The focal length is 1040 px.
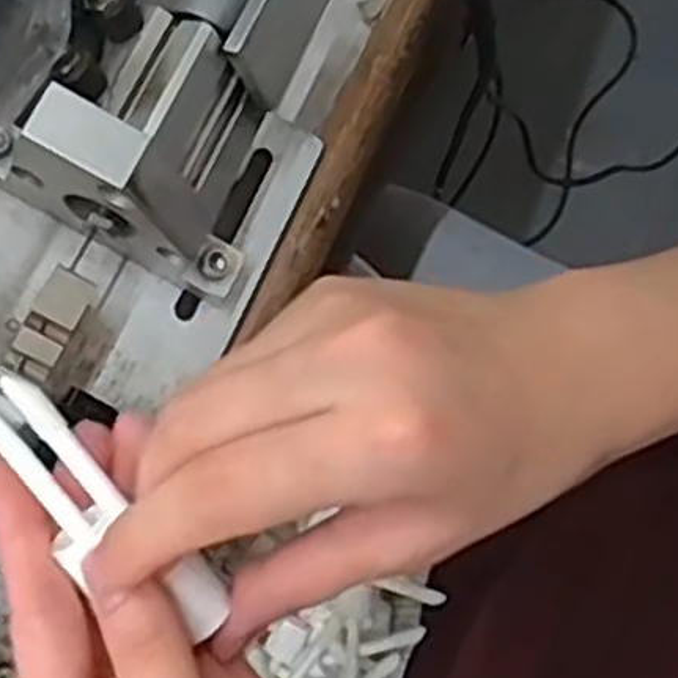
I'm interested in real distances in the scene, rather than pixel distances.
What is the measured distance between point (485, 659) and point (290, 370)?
24.4 cm

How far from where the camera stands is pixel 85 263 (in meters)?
0.38

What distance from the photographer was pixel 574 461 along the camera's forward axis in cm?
27.0

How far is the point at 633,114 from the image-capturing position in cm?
134.0

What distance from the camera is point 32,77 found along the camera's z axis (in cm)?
30.9

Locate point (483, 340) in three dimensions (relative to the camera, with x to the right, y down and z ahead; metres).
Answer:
(0.035, 0.000, 0.258)

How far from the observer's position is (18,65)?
0.979 feet

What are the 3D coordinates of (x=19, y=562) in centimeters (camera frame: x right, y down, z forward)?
(-8.0, 5.6, 26.0)

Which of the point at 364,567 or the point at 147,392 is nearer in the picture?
the point at 364,567

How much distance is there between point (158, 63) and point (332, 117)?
11.7 cm

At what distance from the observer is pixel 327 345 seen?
0.779 feet

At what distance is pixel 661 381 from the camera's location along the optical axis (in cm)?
28.8

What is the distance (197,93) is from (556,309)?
0.463ft

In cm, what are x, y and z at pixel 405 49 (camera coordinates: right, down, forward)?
(2.9, -12.7, 45.0)

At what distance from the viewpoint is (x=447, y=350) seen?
24.5 cm

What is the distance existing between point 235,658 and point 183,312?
0.15 metres

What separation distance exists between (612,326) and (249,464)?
0.374 ft

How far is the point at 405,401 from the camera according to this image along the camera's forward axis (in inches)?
9.01

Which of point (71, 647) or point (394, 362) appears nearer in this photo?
point (394, 362)

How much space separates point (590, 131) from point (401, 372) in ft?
3.79

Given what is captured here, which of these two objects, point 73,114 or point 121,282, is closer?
point 73,114

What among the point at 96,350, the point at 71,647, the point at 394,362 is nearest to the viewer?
the point at 394,362

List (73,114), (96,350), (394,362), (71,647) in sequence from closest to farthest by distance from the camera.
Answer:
(394,362)
(71,647)
(73,114)
(96,350)
